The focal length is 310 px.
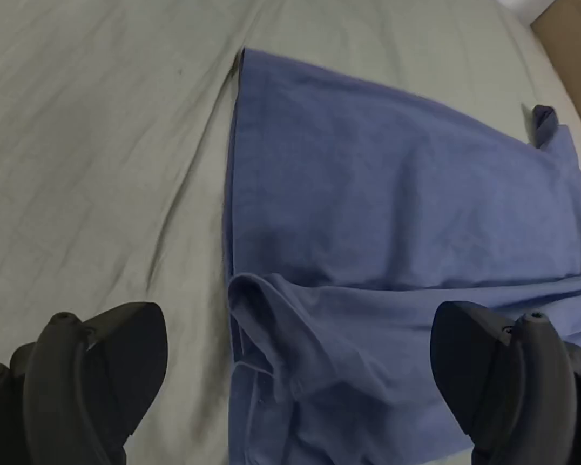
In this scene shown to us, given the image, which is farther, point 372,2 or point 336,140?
point 372,2

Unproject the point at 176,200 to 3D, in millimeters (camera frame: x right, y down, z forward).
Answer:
(-67, -17, 171)

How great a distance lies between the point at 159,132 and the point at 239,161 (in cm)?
5.6

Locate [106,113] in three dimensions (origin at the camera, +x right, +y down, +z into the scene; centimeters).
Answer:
(-12.2, -7.2, 16.7)

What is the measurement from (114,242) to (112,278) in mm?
20

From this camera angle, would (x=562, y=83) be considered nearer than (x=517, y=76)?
No

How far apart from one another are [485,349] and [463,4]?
2.315ft

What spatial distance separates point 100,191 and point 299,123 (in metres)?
0.143

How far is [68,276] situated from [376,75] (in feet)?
0.968

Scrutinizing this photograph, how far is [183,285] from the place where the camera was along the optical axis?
16.2cm

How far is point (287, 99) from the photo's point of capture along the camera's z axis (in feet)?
0.701

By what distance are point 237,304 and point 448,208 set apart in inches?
7.34

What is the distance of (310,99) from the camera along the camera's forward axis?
22.1 centimetres

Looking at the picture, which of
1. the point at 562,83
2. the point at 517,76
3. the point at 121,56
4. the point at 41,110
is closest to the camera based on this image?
the point at 41,110

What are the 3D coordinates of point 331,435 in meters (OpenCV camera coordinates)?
(0.023, 0.124, 0.161)

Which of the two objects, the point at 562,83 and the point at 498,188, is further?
the point at 562,83

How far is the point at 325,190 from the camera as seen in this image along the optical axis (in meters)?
0.204

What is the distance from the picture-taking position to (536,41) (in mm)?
651

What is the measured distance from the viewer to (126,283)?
5.95 inches

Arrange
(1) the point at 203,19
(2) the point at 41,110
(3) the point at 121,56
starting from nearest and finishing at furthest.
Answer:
(2) the point at 41,110 < (3) the point at 121,56 < (1) the point at 203,19

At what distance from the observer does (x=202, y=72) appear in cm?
19.8

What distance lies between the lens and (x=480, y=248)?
0.241 m

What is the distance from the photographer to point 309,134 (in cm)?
21.2
